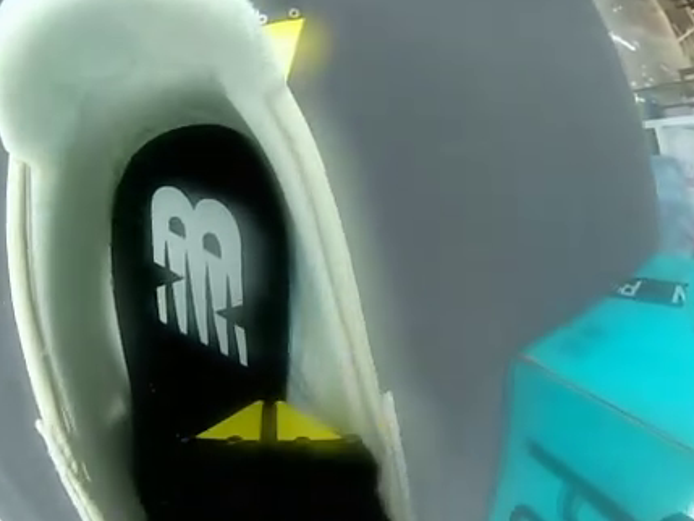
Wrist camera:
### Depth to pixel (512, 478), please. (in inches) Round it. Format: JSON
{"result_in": 8}

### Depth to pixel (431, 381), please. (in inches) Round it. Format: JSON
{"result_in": 7}

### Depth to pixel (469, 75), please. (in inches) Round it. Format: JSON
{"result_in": 7}

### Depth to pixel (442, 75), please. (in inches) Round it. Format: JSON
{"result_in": 6}

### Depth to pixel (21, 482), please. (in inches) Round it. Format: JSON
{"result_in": 4}

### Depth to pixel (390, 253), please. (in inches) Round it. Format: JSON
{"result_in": 6}

